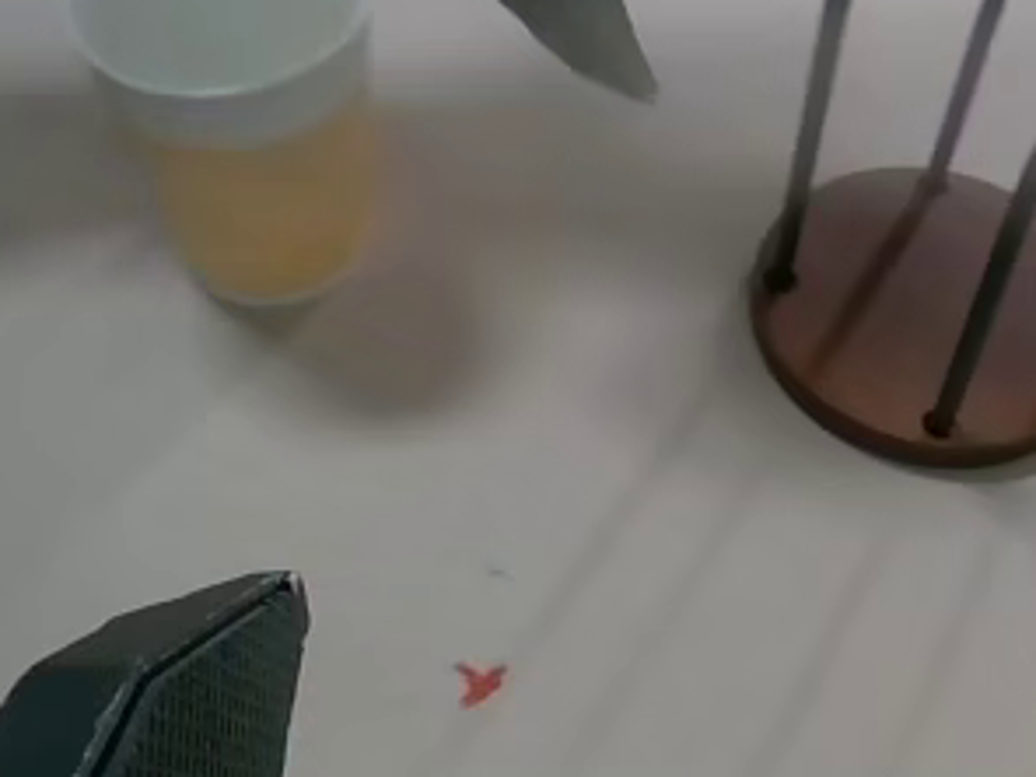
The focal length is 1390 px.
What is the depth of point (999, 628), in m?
0.353
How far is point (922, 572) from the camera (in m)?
0.360
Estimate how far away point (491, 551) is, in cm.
35.3
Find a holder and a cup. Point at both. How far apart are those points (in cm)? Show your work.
Holder: at (939, 337), depth ≈ 39.3 cm
Cup: at (222, 5), depth ≈ 35.9 cm
Offset in the image plane ≈ 21.1 cm
Depth offset = 39.3 − 35.9 = 3.4 cm
Distance = √(offset in the image plane² + depth offset²) = √(21.1² + 3.4²) = 21.4 cm
